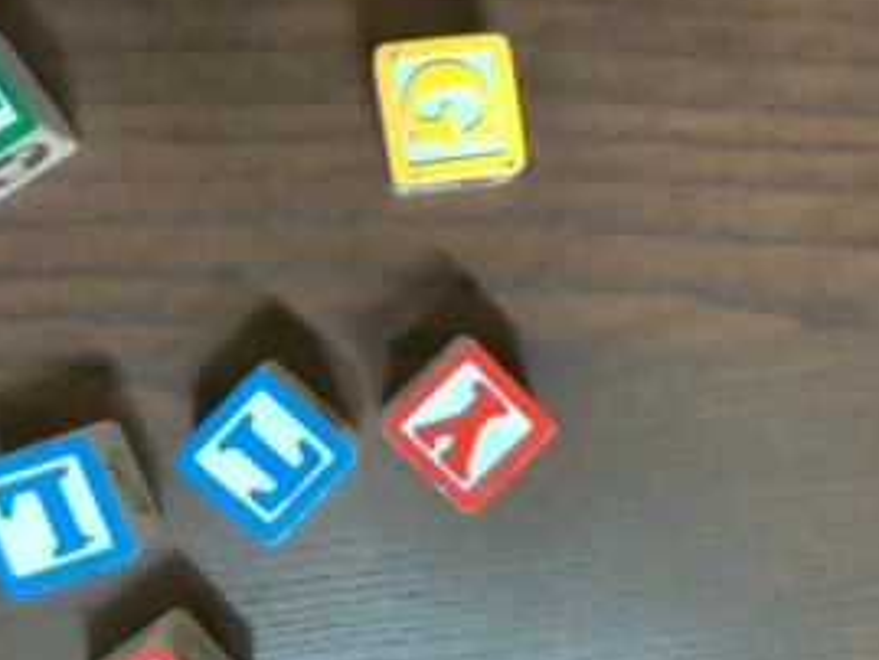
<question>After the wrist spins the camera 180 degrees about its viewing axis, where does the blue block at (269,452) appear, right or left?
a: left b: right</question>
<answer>b: right</answer>
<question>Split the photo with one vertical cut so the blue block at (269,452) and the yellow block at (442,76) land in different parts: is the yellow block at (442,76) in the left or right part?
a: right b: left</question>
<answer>a: right</answer>
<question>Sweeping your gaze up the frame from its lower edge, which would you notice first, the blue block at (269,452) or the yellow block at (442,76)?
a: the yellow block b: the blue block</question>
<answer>b: the blue block</answer>
